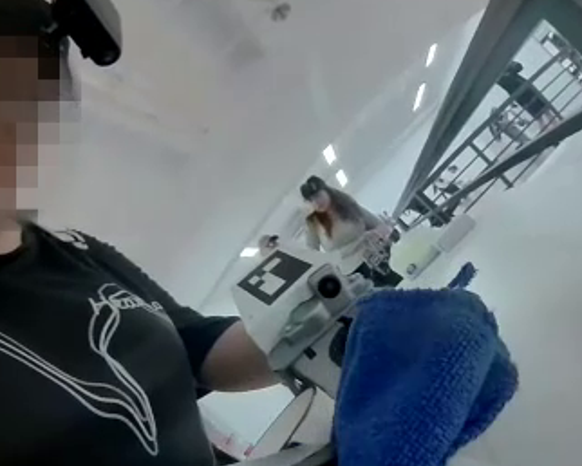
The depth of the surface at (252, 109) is 388.9 cm.
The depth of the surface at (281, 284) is 22.7 cm.
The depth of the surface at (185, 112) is 356.4 cm.
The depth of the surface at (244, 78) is 366.8 cm.
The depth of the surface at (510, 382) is 6.6 cm.
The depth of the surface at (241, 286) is 24.9 cm.
